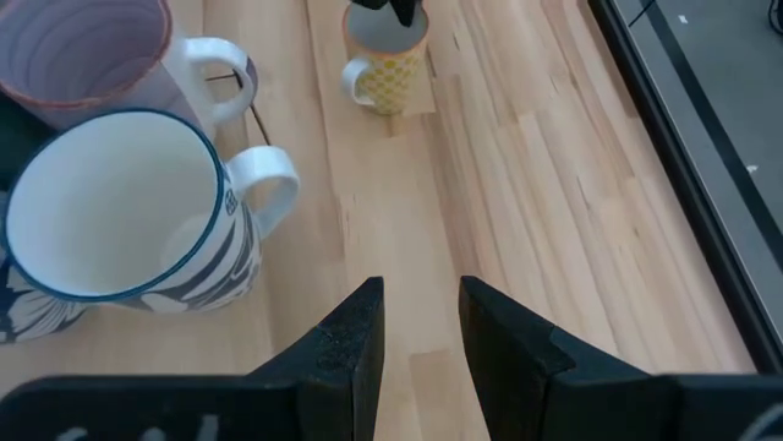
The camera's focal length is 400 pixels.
The way the handle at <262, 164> must go, vertically in the frame, to land at the yellow mug at <387, 44> is up.
The blue-flowered mug at <135, 232>, when compared with the yellow mug at <387, 44> in the photo, sits on the left.
The horizontal direction the handle must move in the image to reach the blue-flowered mug at <135, 232> is left.
